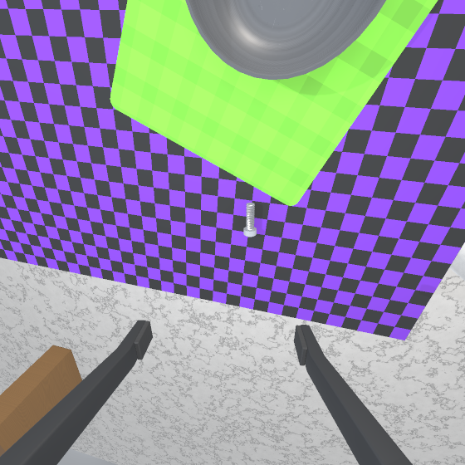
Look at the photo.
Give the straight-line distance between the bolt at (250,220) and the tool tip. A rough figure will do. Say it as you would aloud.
two hundred six millimetres
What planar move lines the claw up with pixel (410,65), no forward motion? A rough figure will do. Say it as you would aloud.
right one hundred seventy-five millimetres, then up one hundred sixty-five millimetres
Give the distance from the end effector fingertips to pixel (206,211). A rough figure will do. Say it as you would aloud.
two hundred thirty-three millimetres
